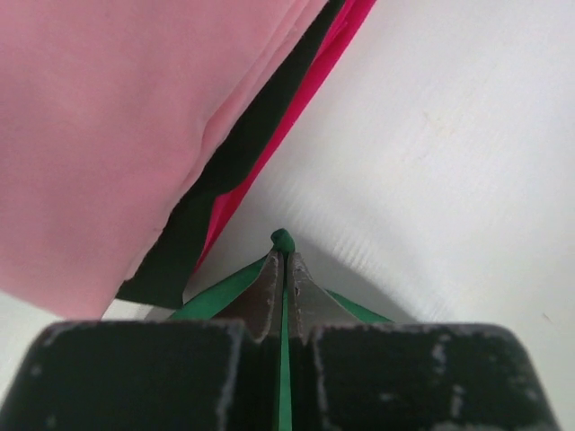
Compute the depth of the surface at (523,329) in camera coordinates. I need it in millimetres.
The depth is 215 mm.
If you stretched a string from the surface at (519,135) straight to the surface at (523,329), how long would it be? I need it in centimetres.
Close to 11.9 cm.
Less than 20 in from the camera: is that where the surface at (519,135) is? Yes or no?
yes
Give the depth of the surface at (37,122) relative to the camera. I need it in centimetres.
That's 10.9 cm.
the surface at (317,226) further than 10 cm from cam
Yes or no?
yes
